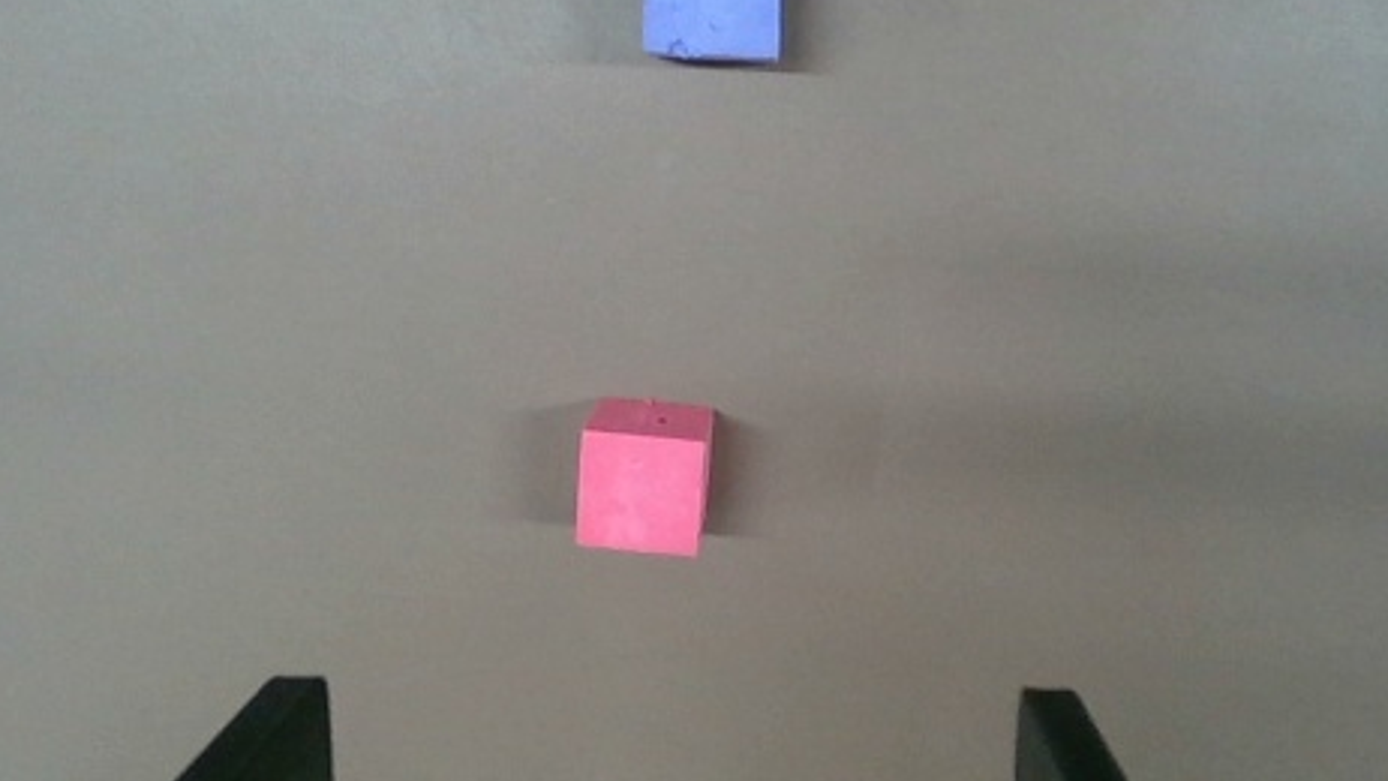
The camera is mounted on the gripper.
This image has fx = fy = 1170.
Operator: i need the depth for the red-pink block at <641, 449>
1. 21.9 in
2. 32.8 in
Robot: 1
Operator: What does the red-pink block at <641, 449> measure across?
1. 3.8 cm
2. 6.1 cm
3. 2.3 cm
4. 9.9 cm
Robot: 2
